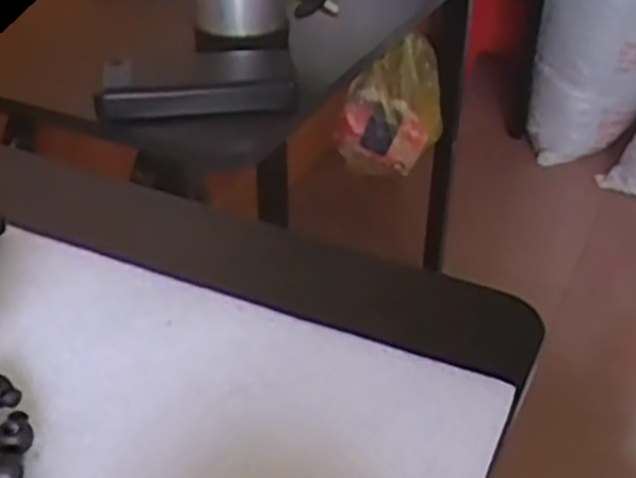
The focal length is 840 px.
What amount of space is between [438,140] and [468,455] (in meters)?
0.98

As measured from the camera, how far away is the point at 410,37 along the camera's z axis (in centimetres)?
120.1

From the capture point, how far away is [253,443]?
37.1cm

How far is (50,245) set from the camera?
0.49 metres

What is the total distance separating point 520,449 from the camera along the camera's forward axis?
1.82 meters

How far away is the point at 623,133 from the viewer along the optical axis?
1.79 m

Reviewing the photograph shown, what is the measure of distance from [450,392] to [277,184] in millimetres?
1187

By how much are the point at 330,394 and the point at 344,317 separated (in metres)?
0.15

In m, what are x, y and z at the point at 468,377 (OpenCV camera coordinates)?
(0.073, 0.067, 0.406)

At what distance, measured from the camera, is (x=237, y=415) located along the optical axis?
38.2 cm

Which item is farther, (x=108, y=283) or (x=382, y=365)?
(x=108, y=283)

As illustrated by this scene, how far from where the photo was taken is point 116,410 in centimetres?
39.0

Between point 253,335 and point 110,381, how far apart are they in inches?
2.86

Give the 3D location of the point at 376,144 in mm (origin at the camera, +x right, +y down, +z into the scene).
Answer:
(90, -144, 1281)

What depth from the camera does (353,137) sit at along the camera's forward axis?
1294 millimetres

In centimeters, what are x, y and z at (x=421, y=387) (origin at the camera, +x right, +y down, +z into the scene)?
(4.9, 7.1, 39.8)

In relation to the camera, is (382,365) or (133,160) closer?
(382,365)

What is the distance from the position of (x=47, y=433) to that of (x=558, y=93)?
1678mm

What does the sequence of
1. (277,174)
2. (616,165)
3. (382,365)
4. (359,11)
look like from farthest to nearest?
(616,165)
(277,174)
(359,11)
(382,365)

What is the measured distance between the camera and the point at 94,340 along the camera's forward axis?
1.395ft

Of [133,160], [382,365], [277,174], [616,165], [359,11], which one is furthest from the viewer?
[616,165]

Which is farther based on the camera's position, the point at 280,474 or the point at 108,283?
the point at 108,283

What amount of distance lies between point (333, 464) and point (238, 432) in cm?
4.6
